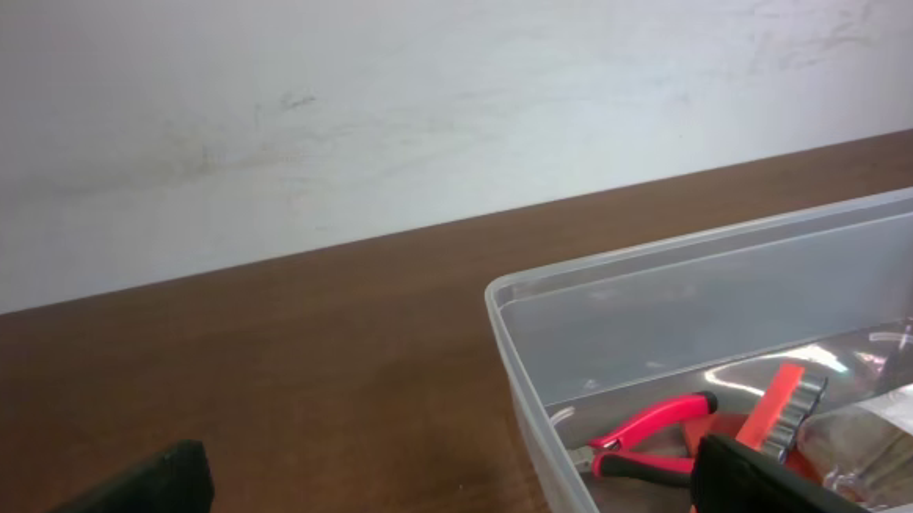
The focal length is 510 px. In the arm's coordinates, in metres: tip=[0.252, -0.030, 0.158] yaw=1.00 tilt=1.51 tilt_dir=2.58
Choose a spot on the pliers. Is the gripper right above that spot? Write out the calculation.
Pliers: at (604, 457)
Spot straight below the gripper: below the image
Error right in the image ≈ 0.063 m
Error up in the image ≈ 0.126 m
Image right, in the arm's axes = (cos(yaw), sin(yaw)) = (cos(1.00), sin(1.00)) = (0.540, 0.841)
Image up, in the arm's axes = (-sin(yaw), cos(yaw)) = (-0.841, 0.540)
Move = error right × image right + error up × image up = 0.063 × (0.540, 0.841) + 0.126 × (-0.841, 0.540) = (-0.072, 0.121) m
New position = tip + move = (0.252, -0.030) + (-0.072, 0.121) = (0.180, 0.091) m
Length of the move = √((-0.072)² + 0.121²) = 0.141 m
Lined up (within 0.02 m)? 0.141 ≥ 0.02, so no
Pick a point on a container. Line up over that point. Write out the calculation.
Container: at (650, 322)
Spot straight below the gripper: below the image
Error right in the image ≈ 0.110 m
Error up in the image ≈ 0.201 m
Image right, in the arm's axes = (cos(yaw), sin(yaw)) = (cos(1.00), sin(1.00)) = (0.540, 0.841)
Image up, in the arm's axes = (-sin(yaw), cos(yaw)) = (-0.841, 0.540)
Move = error right × image right + error up × image up = 0.110 × (0.540, 0.841) + 0.201 × (-0.841, 0.540) = (-0.110, 0.201) m
New position = tip + move = (0.252, -0.030) + (-0.110, 0.201) = (0.142, 0.171) m
Length of the move = √((-0.110)² + 0.201²) = 0.229 m
Lined up before moving (within 0.02 m)? 0.229 ≥ 0.02, so no
